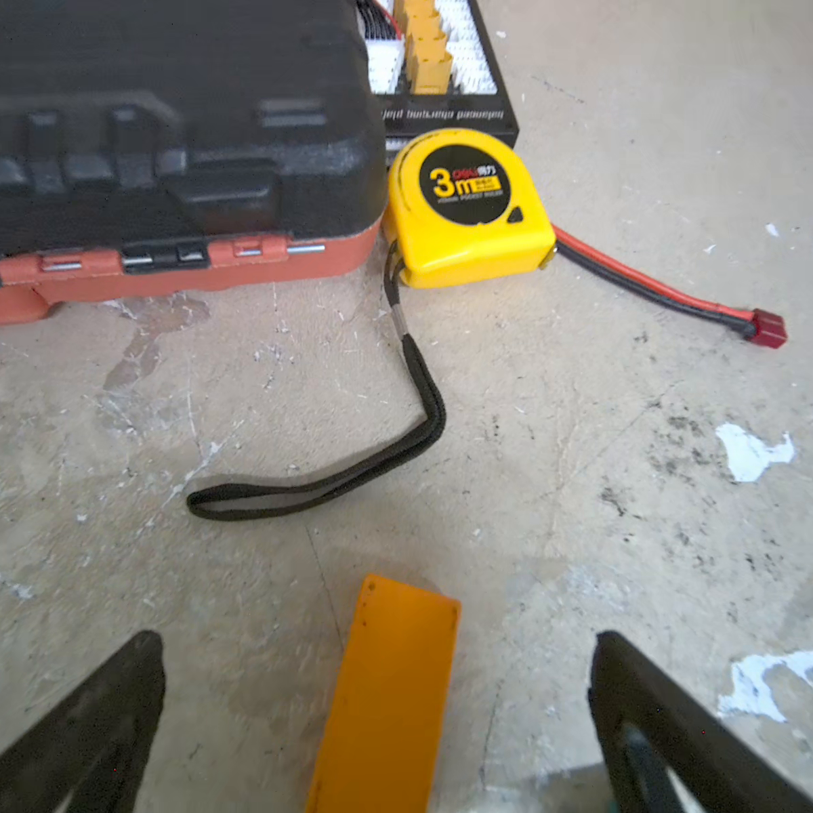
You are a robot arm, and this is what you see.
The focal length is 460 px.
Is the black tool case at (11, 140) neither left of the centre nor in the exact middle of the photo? No
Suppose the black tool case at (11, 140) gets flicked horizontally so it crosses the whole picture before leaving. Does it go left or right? Right
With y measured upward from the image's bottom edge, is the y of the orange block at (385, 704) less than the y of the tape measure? Yes
